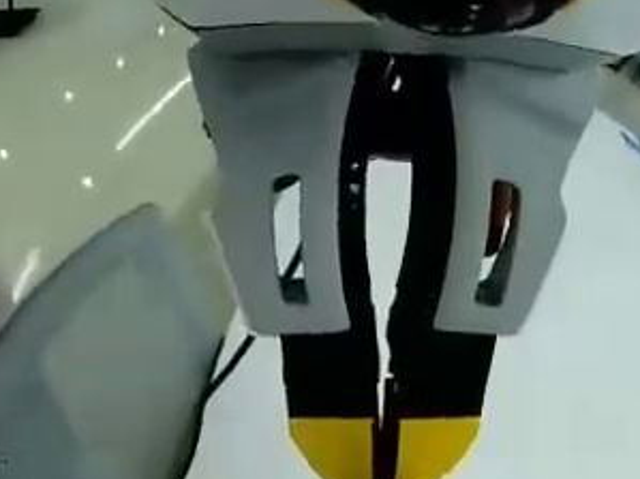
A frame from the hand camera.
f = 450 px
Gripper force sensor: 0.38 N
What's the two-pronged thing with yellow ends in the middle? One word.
Gripper

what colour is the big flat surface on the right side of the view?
It's white.

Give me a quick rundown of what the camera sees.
A two-fingered gripper in grey and black with yellow tips points down over a plain white surface. At the left there's a smooth grey panel-like shape with a rounded corner, with a thin black cord-like line beside it. Behind that is a shiny, pale floor reflecting lights.

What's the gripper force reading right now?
0.38 N

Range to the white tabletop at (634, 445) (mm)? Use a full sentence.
The estimated depth of the white tabletop at (634, 445) from the camera is 462mm.

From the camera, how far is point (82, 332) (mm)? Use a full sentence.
In camera coordinates, point (82, 332) has a depth of 284mm.

